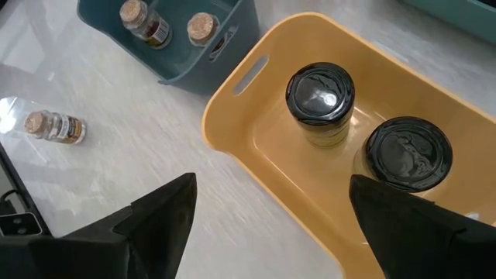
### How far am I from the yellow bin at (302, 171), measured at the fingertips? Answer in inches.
6.0 inches from the fingertips.

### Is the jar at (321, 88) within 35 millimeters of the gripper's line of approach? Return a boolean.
false

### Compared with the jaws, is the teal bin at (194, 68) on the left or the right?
It's left for the teal bin at (194, 68).

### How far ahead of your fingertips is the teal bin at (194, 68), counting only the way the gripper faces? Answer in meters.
0.150 meters more.

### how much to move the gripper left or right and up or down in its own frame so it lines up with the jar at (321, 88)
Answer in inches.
The sideways and vertical offset from the gripper's axis to the jar at (321, 88) is 1.4 inches to the right and 1.2 inches up.

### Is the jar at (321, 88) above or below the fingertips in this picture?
In the picture, the jar at (321, 88) is above the fingertips.

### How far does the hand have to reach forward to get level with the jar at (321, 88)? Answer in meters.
0.066 meters along the approach axis.

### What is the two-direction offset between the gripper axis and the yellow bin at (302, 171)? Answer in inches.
The gripper should go 1.7 inches to the right and 2.5 inches down.

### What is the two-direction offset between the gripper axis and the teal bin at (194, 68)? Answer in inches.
To center the teal bin at (194, 68) on the tool axis, the gripper moves 2.5 inches to the left and 1.4 inches up.

